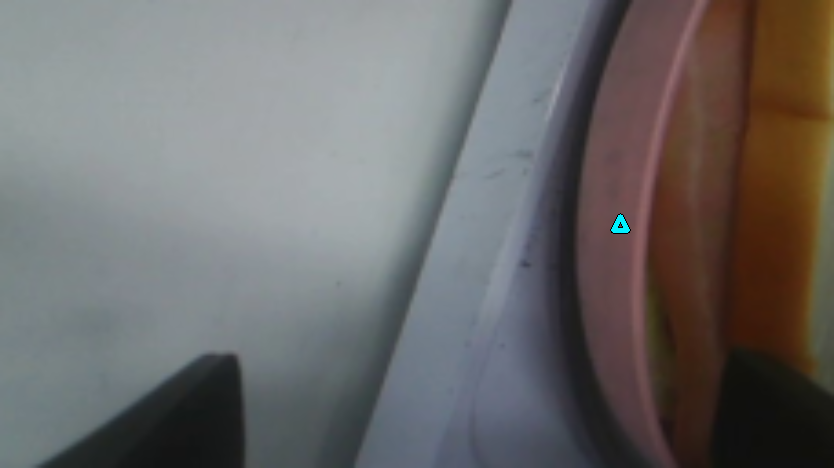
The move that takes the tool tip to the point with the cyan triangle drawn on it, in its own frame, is 3.2 cm right, 0.8 cm up and 5.8 cm forward.
